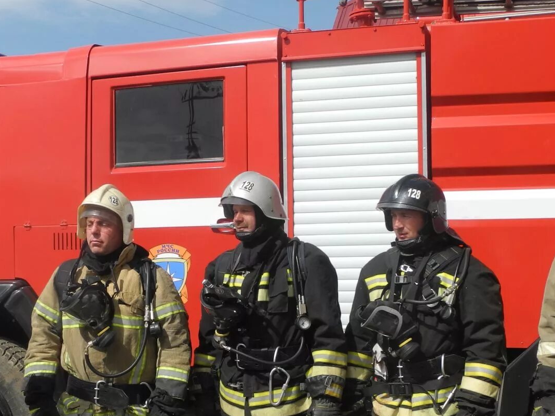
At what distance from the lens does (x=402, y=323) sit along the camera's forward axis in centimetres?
372

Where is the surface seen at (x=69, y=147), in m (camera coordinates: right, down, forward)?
(-1.26, -0.37, 5.03)

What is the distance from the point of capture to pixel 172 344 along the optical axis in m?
3.86

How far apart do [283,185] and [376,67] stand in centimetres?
80

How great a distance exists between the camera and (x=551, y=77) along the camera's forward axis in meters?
4.41

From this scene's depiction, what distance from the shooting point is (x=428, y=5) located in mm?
5321

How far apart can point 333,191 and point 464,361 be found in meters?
1.26

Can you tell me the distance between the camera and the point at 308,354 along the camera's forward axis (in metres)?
3.92

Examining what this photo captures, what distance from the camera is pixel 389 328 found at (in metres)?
3.69

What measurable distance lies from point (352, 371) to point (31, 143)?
8.14ft

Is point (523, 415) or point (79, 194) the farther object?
point (79, 194)

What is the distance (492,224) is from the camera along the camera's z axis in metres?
4.43

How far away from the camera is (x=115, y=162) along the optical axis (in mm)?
4973

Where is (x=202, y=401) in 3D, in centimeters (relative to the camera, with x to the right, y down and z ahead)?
(-38, 97, 410)

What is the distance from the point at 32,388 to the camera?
3818 millimetres

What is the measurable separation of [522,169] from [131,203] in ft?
6.65

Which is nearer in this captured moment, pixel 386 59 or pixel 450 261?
pixel 450 261

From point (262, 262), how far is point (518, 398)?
1457 millimetres

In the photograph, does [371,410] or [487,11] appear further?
[487,11]

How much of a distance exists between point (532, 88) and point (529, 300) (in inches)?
42.7

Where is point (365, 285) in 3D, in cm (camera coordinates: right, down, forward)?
(41, 37, 398)
